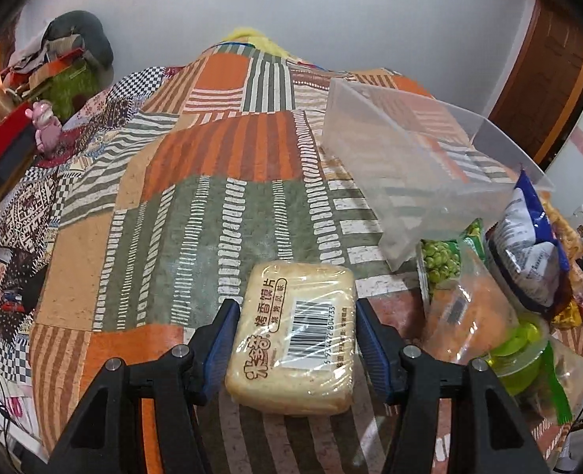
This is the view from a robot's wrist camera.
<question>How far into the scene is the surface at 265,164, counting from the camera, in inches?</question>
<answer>That's 8.7 inches.</answer>
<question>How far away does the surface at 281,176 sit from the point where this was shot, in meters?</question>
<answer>Close to 0.213 meters.</answer>
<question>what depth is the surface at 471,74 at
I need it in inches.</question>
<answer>I'd say 48.6 inches.</answer>
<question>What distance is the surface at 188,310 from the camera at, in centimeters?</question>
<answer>Around 13.2 centimeters.</answer>
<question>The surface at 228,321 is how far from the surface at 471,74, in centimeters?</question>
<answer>Best guess: 232.9 centimeters.</answer>
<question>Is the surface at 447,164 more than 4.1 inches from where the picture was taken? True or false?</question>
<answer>true</answer>
